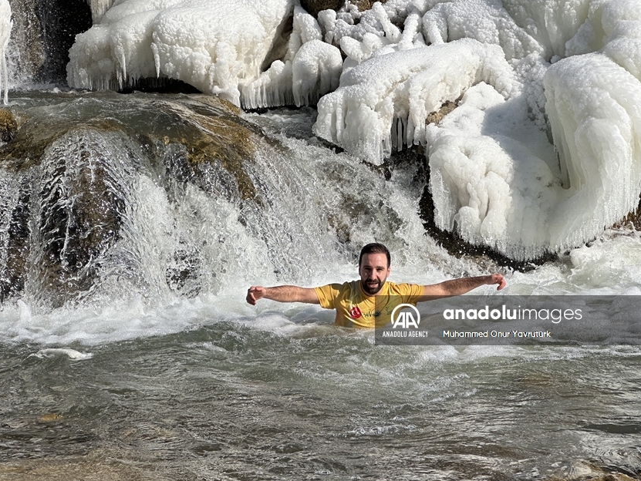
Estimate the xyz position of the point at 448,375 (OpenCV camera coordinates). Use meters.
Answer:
(0.68, 0.72, 4.64)

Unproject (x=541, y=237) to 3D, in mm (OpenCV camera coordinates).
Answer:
(1878, -30, 7343)

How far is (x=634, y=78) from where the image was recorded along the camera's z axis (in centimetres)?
716

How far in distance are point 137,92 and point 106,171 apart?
2.50 m

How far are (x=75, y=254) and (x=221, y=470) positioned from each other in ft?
11.2

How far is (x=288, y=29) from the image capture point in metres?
9.67

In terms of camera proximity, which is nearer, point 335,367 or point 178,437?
point 178,437

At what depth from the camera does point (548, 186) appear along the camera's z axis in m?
7.47

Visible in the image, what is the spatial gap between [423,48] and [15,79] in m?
5.05

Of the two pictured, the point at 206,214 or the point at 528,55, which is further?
the point at 528,55

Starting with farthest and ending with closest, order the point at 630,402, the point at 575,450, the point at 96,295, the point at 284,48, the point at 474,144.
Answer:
the point at 284,48
the point at 474,144
the point at 96,295
the point at 630,402
the point at 575,450

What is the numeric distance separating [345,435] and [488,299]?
303 centimetres

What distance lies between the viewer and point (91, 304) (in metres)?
6.08

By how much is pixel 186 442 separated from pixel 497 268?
443 cm

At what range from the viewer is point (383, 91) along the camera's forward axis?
7874 millimetres

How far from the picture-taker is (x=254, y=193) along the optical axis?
7210 mm

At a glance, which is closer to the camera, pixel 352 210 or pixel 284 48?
pixel 352 210

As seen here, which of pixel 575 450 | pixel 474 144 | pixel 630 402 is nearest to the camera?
pixel 575 450

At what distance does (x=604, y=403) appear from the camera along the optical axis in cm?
412

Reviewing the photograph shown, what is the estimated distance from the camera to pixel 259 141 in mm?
7781

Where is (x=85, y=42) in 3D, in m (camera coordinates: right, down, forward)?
(-2.58, -2.18, 9.44)

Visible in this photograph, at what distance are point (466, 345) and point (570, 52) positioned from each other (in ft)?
13.3

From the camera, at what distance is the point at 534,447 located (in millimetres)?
3520
